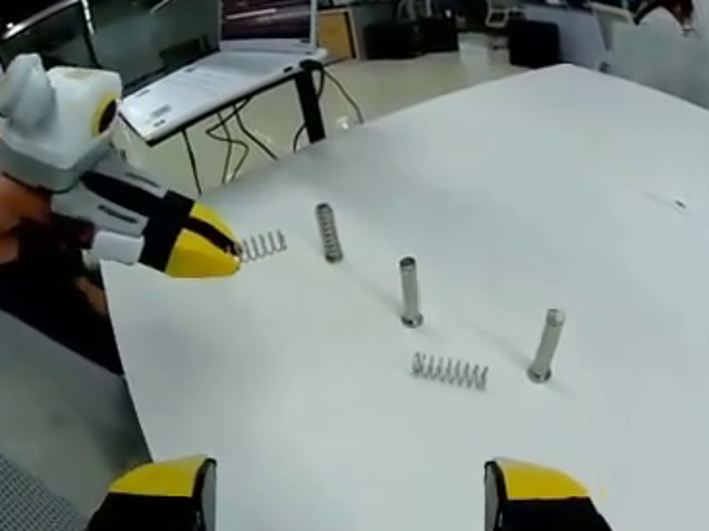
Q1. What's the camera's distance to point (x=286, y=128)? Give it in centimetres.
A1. About 311.2 centimetres

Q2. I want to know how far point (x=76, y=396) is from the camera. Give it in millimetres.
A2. About 249 millimetres

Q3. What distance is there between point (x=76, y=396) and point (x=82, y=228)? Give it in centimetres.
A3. About 13.8 centimetres

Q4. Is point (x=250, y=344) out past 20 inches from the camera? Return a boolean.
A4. False

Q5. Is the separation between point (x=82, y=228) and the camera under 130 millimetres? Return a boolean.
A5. False

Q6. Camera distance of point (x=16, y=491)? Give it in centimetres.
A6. About 14.5 centimetres

